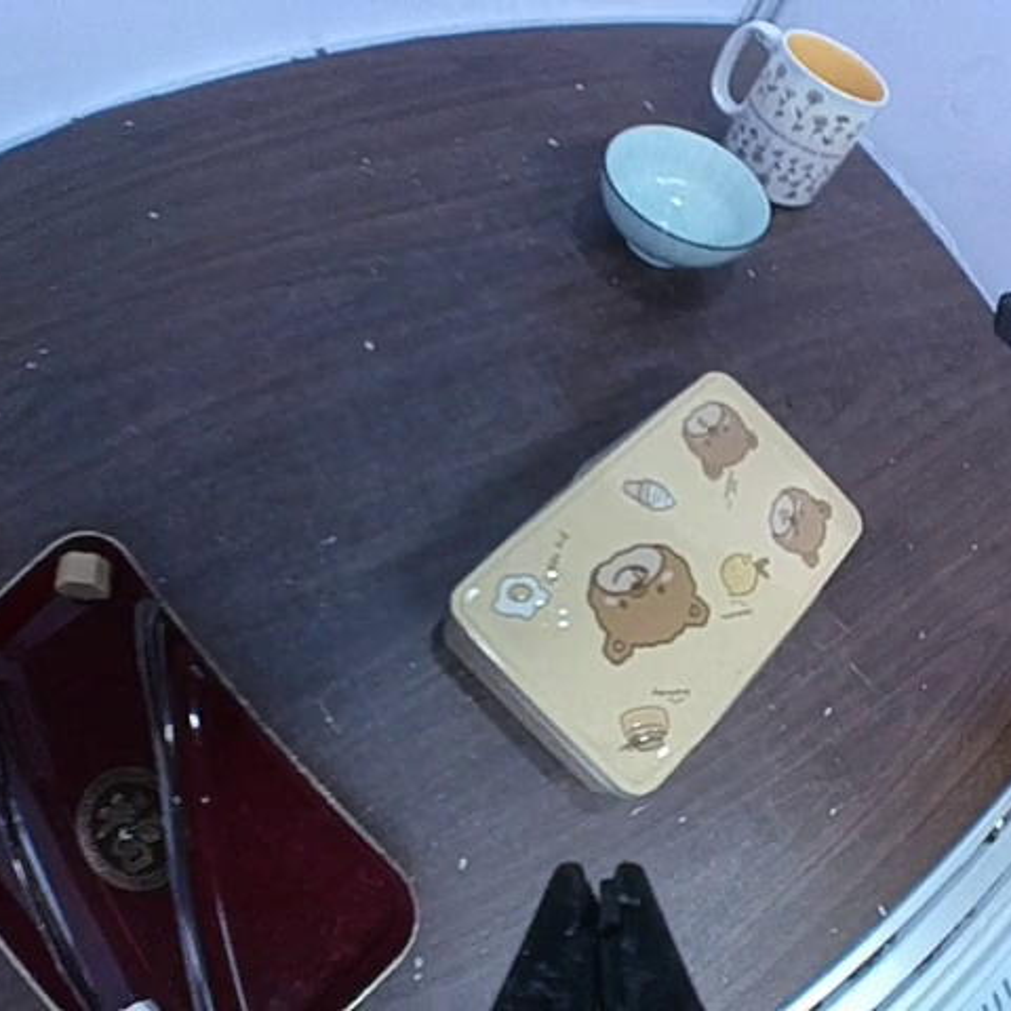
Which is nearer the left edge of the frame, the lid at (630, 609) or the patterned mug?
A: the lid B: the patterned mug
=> A
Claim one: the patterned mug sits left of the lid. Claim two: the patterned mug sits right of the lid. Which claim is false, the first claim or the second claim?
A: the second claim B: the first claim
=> B
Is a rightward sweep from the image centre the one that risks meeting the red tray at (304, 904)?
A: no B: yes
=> A
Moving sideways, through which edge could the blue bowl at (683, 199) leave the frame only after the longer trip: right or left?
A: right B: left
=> B
